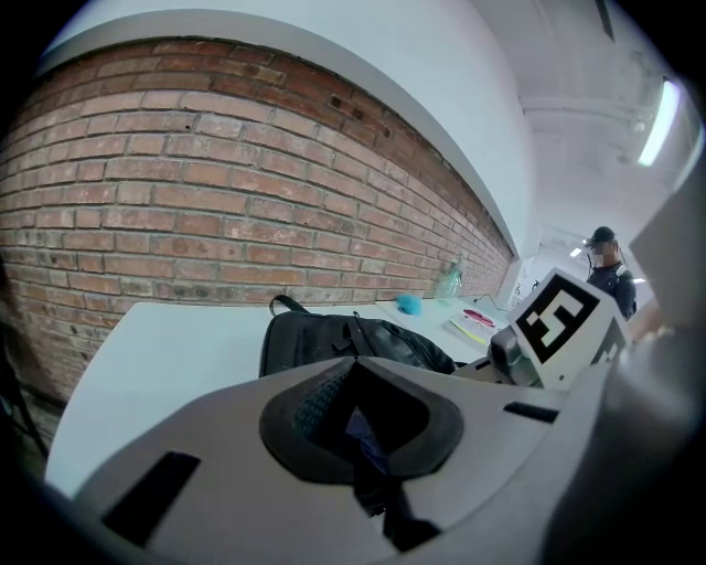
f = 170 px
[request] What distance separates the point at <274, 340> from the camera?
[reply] About 20.2 cm.
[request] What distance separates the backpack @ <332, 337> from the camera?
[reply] About 25.2 cm.
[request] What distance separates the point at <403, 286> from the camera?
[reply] About 75.3 cm.
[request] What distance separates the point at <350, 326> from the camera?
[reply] About 28.4 cm.
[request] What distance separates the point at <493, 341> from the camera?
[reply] About 10.7 cm.
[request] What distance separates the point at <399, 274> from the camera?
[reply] About 71.2 cm.
